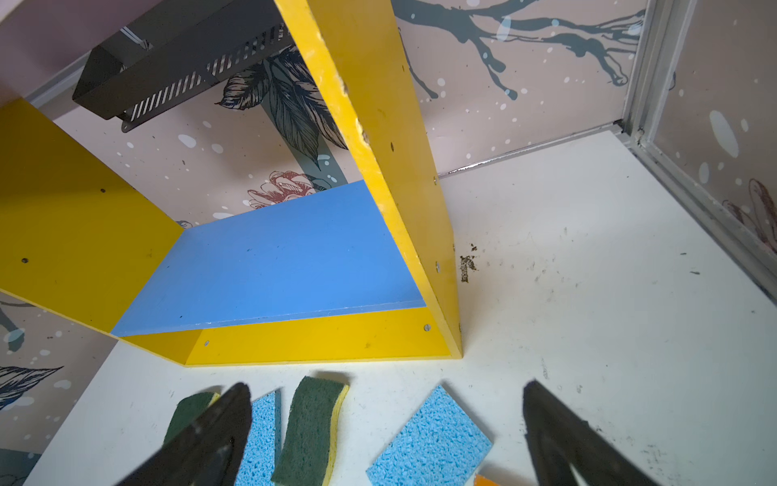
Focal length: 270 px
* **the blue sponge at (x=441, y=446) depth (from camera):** 29 cm.
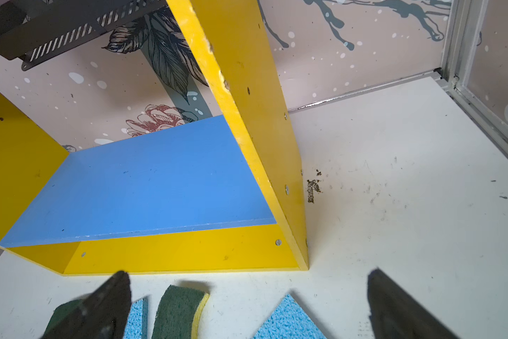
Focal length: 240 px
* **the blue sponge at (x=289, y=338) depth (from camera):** 29 cm.
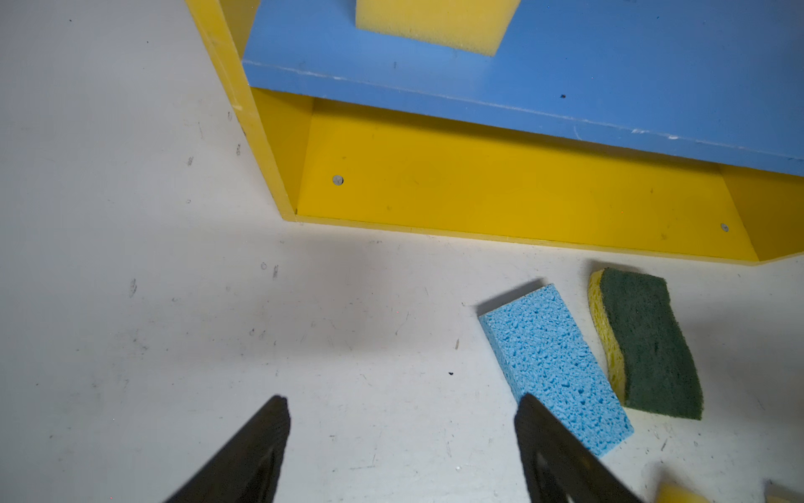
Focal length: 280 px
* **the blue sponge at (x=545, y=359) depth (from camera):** 23 cm.
